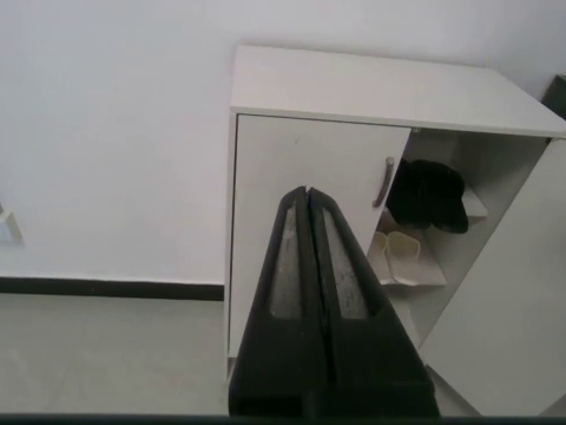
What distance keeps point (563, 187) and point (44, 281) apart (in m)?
1.233

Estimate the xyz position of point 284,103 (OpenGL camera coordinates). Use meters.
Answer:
(0.001, 0.147, -0.523)

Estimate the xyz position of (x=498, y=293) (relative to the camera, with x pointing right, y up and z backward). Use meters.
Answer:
(0.417, -0.157, -0.752)

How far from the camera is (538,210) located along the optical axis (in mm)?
647

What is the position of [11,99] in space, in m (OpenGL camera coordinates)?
(-0.551, 0.228, -0.765)

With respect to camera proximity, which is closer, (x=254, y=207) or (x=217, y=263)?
(x=254, y=207)

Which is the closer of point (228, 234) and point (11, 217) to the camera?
point (228, 234)

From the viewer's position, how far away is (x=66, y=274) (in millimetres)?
1082

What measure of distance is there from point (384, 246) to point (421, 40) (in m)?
0.455

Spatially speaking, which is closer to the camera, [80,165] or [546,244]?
[546,244]

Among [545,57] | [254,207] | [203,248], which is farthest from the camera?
[203,248]

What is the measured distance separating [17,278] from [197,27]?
0.869 metres

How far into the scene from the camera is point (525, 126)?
56.9 cm

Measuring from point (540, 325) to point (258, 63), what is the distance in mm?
683

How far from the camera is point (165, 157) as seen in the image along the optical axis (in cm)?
86.7

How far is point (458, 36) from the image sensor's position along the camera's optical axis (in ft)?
2.456

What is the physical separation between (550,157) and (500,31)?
0.299 metres

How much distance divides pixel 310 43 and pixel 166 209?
51.6 centimetres

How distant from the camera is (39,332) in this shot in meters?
1.027

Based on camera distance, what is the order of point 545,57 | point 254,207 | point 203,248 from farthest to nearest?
point 203,248 > point 545,57 > point 254,207

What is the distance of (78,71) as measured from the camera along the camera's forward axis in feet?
2.426

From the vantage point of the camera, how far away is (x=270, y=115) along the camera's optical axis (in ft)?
1.661

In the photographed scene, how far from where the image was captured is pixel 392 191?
73.7cm
